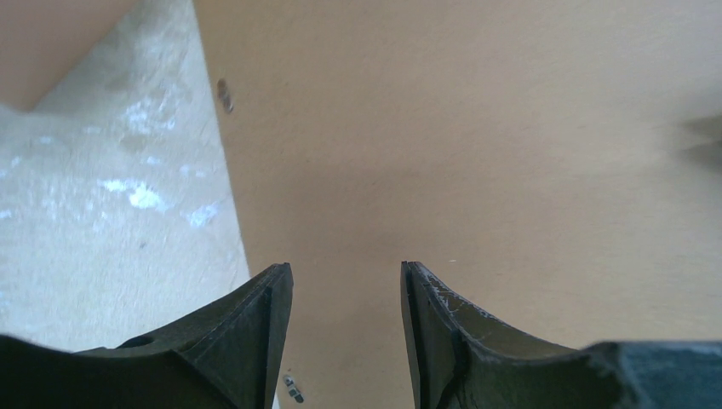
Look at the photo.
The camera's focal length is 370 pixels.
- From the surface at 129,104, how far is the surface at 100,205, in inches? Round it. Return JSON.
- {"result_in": 3}
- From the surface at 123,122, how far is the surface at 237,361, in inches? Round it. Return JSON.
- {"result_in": 8}
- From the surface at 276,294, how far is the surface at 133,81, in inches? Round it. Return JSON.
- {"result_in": 8}
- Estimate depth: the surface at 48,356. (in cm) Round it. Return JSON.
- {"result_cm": 4}
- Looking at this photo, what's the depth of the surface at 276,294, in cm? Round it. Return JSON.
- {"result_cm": 12}
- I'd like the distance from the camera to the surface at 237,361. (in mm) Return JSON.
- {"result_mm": 85}
